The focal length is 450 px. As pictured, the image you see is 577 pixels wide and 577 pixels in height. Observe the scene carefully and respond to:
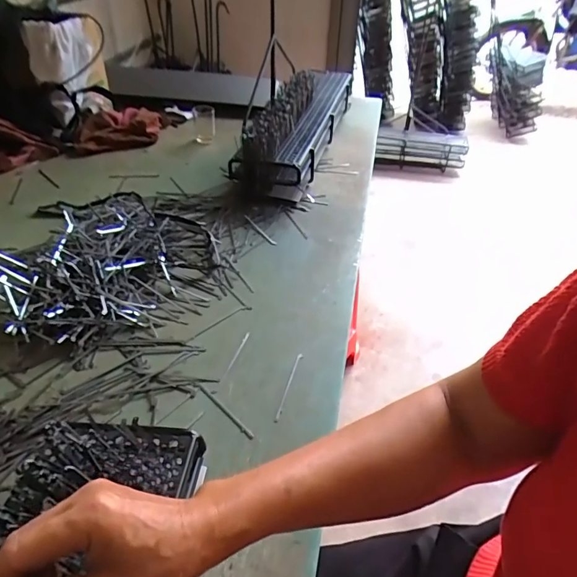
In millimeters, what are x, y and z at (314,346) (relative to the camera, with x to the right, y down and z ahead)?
(37, 82, 637)

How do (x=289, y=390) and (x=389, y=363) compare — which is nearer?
(x=289, y=390)

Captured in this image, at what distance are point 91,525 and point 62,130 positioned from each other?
1.134 meters

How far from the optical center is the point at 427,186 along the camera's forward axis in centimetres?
242.1

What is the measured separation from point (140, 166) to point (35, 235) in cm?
31.2

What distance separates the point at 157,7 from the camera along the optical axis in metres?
1.866

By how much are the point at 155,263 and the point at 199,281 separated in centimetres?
7.8

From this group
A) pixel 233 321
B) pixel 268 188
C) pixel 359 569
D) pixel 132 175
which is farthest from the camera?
pixel 132 175

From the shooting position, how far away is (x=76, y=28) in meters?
1.115

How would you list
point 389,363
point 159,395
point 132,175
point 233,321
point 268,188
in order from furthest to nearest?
point 389,363 > point 132,175 > point 268,188 > point 233,321 > point 159,395

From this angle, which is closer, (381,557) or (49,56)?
(381,557)

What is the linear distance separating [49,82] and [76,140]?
172 millimetres

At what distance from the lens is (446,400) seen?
1.152ft

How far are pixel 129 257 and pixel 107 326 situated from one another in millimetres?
122

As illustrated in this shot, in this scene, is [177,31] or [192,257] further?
[177,31]

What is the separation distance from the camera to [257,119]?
3.235 feet

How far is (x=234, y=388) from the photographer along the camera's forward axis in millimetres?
571

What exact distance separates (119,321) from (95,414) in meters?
0.150

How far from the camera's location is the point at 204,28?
184.8 centimetres

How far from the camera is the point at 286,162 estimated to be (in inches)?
34.44

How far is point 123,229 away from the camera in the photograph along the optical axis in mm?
772

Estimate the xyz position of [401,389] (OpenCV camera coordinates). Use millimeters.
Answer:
(345, 309, 1366)

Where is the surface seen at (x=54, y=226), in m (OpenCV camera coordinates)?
(-0.446, -0.117, 0.853)
